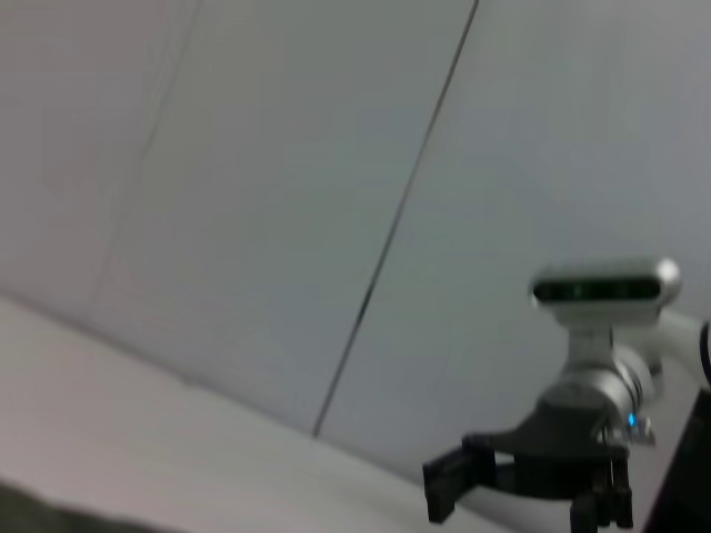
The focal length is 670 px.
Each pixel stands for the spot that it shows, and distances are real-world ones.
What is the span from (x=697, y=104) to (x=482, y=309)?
34.5cm

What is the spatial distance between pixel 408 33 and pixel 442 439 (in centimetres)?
52.6

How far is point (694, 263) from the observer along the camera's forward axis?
79.0 centimetres

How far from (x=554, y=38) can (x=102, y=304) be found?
0.710 m

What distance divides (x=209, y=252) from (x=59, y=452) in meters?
0.455

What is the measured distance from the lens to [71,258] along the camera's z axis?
100.3cm

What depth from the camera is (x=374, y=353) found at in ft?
2.869

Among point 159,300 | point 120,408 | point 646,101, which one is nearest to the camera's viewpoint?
point 120,408

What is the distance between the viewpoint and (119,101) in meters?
1.002

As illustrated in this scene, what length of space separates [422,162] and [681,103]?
30.9 centimetres

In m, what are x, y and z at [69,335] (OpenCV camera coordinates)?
(-0.348, 0.081, 0.855)

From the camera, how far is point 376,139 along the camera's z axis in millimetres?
894

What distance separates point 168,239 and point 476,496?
0.538 metres

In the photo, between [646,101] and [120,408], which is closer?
[120,408]

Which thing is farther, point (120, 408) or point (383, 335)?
point (383, 335)

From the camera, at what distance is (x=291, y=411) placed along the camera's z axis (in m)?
0.888

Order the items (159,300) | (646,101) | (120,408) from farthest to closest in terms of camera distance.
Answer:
1. (159,300)
2. (646,101)
3. (120,408)

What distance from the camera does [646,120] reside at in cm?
81.2

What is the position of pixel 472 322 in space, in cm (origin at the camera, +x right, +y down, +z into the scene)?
(15.6, 6.4, 84.7)

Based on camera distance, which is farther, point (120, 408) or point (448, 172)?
point (448, 172)

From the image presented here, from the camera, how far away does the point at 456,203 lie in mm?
861

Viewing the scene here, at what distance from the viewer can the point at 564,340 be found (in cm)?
81.7

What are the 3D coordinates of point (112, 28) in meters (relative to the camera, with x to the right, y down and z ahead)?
(-0.349, -0.362, 1.015)
